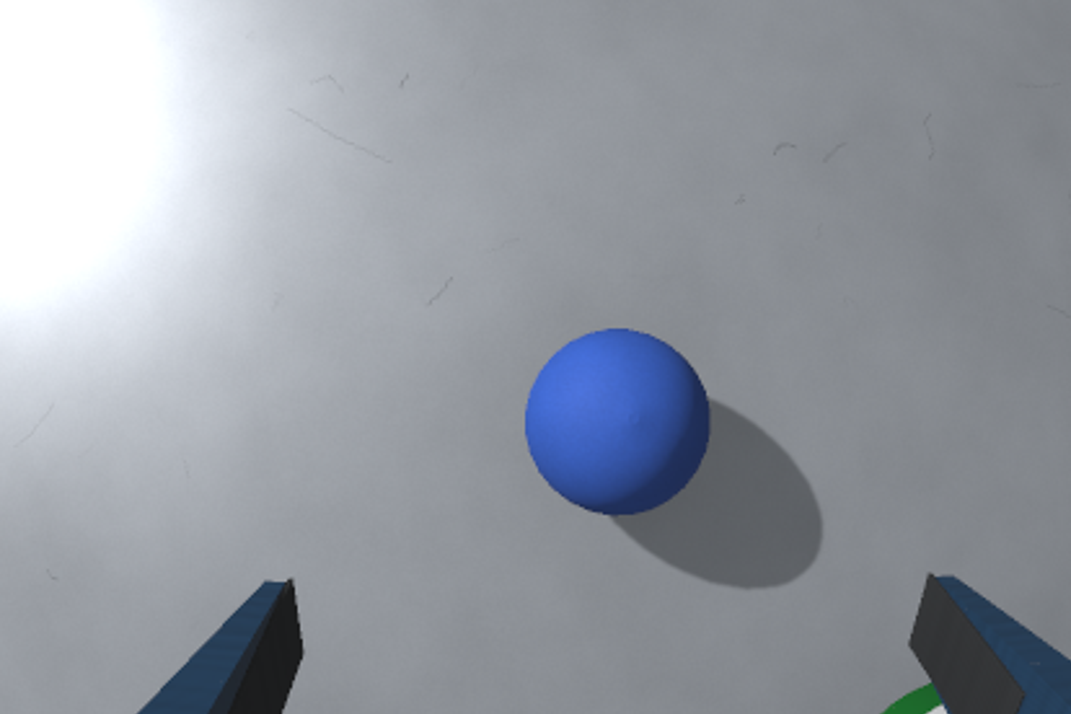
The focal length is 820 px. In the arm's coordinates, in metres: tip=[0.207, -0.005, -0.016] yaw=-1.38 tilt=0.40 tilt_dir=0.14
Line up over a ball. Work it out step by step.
Ball: at (616, 422)
Going straight down, the gripper lands at: (580, 567)
Offset right in the image ≈ 0.002 m
Offset up in the image ≈ 0.033 m
Image right, in the arm's axes = (cos(yaw), sin(yaw)) = (cos(-1.38), sin(-1.38)) = (0.190, -0.982)
Image up, in the arm's axes = (-sin(yaw), cos(yaw)) = (0.982, 0.190)
Move = offset right × image right + offset up × image up = 0.002 × (0.190, -0.982) + 0.033 × (0.982, 0.190) = (0.033, 0.004) m
New position = tip + move = (0.207, -0.005) + (0.033, 0.004) = (0.240, -0.001) m
Length of the move = √(0.033² + 0.004²) = 0.033 m
Lined up before moving (within 0.02 m)? 0.033 ≥ 0.02, so no
